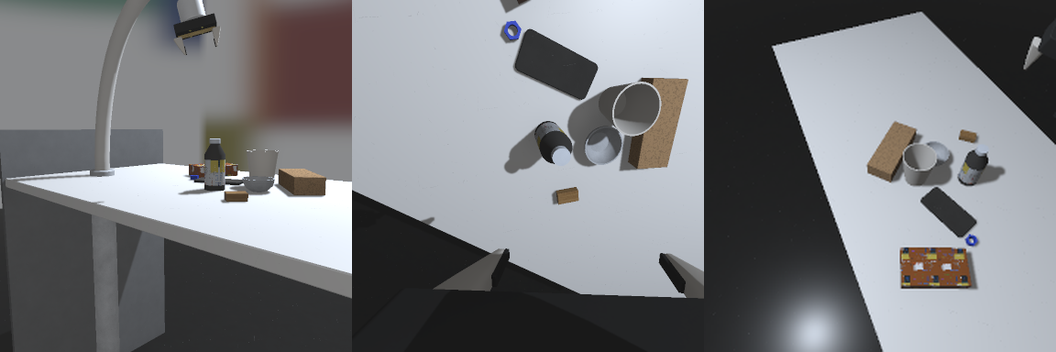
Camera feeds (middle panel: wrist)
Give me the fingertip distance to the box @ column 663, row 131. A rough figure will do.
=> About 44 centimeters
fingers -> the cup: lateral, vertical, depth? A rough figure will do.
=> 12 centimeters right, then 11 centimeters up, then 38 centimeters forward
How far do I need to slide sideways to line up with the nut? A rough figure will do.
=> 10 centimeters left
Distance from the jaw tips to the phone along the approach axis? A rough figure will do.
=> About 35 centimeters
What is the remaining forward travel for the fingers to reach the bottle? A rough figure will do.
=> About 26 centimeters
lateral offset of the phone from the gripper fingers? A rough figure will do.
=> 3 centimeters left
